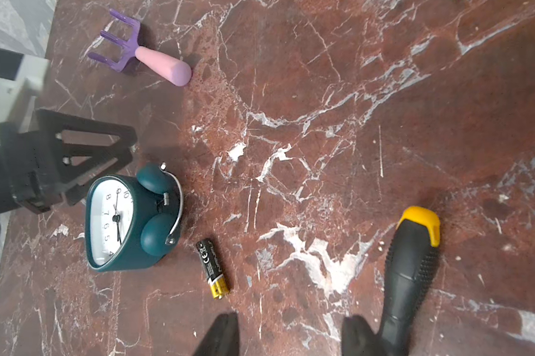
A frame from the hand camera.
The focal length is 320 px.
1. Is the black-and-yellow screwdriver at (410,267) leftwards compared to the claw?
no
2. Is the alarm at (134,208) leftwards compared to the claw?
yes
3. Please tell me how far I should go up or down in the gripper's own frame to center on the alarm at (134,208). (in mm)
down 91 mm
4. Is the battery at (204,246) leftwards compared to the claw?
yes
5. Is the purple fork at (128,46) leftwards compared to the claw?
yes
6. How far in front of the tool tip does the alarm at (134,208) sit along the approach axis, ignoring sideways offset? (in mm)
~172 mm
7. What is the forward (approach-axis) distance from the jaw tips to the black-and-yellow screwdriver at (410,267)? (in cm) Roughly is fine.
~7 cm
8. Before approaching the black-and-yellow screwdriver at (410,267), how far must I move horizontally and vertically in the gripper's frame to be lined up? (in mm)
right 68 mm, down 51 mm
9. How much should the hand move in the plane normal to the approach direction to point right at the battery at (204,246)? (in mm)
left 76 mm, down 117 mm
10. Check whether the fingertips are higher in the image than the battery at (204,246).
no
